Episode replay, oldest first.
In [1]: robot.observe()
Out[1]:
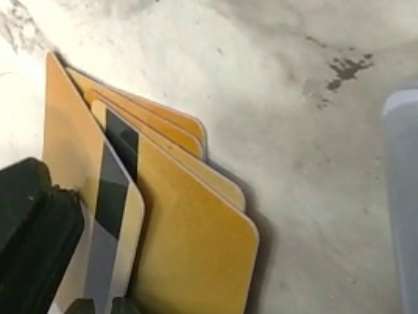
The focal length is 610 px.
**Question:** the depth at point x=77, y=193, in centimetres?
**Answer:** Approx. 15.2 centimeters

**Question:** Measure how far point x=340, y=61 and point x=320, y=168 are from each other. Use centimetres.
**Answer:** Approx. 1.6 centimeters

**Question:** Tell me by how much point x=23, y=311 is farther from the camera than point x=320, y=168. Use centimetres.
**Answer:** Approx. 4.6 centimeters

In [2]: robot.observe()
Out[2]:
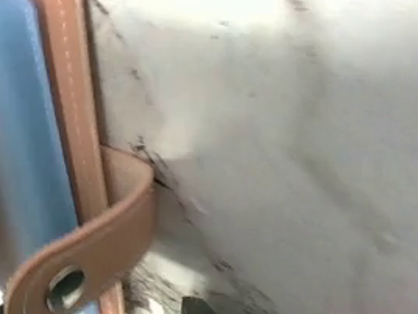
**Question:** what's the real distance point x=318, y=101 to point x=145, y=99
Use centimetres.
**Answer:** Approx. 4.0 centimeters

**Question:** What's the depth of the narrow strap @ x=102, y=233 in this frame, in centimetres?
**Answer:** Approx. 12.1 centimeters

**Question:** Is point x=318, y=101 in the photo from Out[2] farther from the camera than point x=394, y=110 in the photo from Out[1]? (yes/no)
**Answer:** Yes

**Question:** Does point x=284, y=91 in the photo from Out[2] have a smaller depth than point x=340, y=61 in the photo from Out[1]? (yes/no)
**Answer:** No

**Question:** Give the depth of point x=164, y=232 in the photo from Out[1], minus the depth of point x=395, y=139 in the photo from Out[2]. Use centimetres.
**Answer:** 3.0 centimeters

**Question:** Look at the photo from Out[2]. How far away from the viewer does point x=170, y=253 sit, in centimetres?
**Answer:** Approx. 14.9 centimeters

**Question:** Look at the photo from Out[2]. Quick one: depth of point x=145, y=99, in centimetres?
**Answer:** Approx. 12.7 centimeters

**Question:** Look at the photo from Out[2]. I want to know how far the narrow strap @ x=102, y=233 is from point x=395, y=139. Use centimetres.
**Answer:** Approx. 5.8 centimeters

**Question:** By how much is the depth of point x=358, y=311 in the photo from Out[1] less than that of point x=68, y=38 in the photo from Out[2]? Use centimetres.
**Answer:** 3.2 centimeters

